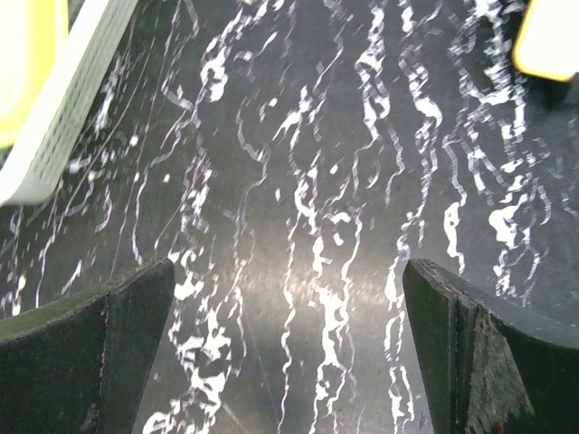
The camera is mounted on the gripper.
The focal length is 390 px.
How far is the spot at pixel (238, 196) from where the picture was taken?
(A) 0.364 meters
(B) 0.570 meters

A

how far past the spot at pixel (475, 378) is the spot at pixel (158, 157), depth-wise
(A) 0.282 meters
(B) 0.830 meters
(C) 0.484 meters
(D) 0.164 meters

A

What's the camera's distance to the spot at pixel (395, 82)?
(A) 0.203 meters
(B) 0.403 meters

B

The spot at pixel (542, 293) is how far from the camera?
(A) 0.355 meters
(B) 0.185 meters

A

